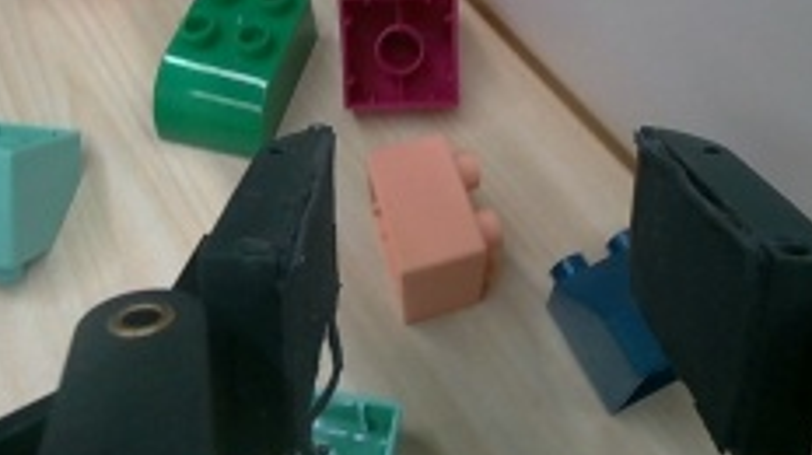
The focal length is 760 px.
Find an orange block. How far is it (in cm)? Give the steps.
Position in the image: (439, 232)
Opposite edges: (417, 140), (458, 306)
Span in the image = √((458 - 417)² + (306 - 140)²) = 171 px
Physical span ≈ 4.0 cm
Distance from the camera = focal length × physical span / span in the image = 760 × 4.0 / 171 = 17.8 cm
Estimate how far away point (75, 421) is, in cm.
5.5
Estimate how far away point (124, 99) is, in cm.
22.1
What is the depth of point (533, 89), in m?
0.221
